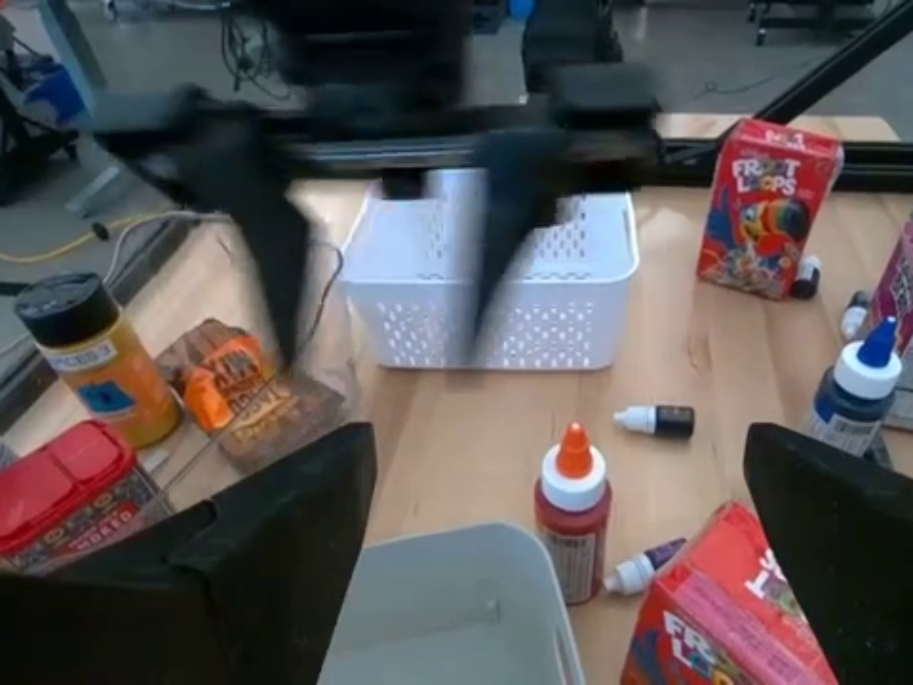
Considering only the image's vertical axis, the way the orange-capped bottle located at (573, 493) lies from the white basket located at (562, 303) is down.
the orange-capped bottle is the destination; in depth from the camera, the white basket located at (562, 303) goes closer
